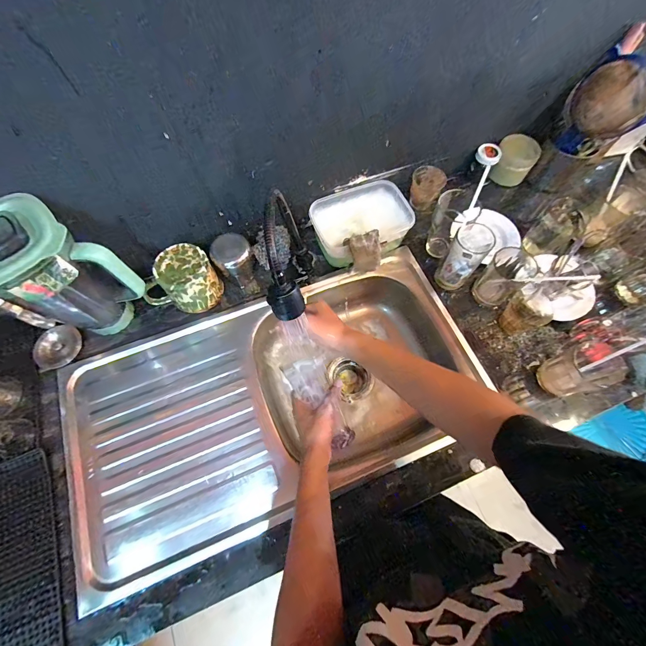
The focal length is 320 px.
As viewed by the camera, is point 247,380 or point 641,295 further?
point 641,295

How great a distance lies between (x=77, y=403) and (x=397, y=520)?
590mm

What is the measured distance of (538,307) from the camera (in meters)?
0.62

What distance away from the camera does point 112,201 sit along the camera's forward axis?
82.4 cm

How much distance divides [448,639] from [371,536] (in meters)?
0.22

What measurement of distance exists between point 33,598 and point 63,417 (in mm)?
263

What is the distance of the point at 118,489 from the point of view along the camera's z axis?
520 mm

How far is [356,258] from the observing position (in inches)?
24.71

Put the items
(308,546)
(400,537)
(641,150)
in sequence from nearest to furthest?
(308,546) < (400,537) < (641,150)

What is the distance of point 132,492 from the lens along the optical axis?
0.53 m

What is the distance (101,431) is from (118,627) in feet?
0.95

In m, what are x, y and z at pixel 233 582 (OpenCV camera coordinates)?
(-0.136, 0.397, 0.494)

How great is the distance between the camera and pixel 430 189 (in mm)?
731

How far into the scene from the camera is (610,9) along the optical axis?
57.5cm

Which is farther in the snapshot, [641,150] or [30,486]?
[641,150]

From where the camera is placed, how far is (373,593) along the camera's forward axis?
1.381 feet

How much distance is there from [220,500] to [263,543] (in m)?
0.10

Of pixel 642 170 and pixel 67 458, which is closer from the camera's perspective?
pixel 67 458

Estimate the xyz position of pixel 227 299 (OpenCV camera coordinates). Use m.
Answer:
(-0.205, -0.049, 0.693)

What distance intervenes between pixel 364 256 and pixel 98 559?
66.6 cm

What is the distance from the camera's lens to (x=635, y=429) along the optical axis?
3.816 ft

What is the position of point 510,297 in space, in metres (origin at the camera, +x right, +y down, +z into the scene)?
(0.368, -0.050, 0.636)

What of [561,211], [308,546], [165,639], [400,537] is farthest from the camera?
[165,639]
